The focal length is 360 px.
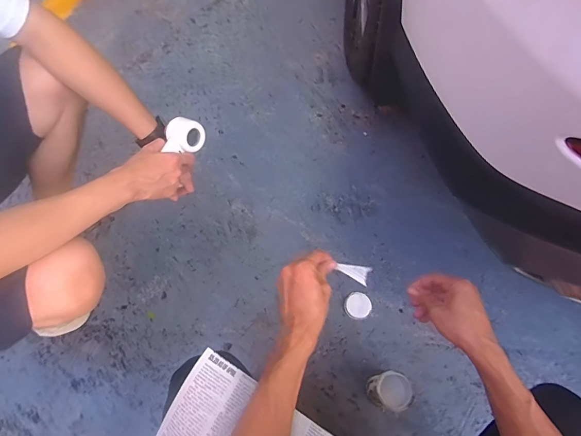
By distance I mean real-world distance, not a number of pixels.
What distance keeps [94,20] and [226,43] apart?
543mm

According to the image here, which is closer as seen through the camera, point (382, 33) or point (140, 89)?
point (382, 33)

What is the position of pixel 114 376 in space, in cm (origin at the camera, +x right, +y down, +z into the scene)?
(-39.9, 36.0, 82.3)

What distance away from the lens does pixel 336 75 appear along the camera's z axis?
124.3 cm

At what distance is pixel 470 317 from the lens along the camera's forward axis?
0.49 meters

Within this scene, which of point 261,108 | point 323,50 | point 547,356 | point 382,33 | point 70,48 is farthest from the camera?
point 323,50

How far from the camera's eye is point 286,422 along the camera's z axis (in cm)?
42.7

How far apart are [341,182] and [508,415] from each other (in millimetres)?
700

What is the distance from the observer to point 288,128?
113.1 cm

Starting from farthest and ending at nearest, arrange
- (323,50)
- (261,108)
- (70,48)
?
(323,50)
(261,108)
(70,48)

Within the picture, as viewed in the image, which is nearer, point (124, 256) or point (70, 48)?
point (70, 48)

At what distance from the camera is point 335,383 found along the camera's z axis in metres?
0.82

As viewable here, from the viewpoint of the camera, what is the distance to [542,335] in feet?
2.84

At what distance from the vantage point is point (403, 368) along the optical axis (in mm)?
826

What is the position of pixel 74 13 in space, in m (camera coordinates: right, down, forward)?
(-0.861, -0.816, 1.453)

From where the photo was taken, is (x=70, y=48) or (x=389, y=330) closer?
(x=70, y=48)

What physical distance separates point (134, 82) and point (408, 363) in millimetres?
1185

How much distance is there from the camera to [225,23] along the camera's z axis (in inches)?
54.21

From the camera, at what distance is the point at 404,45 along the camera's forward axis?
64.6 centimetres

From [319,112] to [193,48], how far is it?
53.2 cm

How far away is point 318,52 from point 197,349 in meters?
1.05

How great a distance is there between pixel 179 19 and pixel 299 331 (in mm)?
1338

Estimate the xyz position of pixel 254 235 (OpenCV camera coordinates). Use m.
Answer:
(-0.097, 0.046, 0.968)
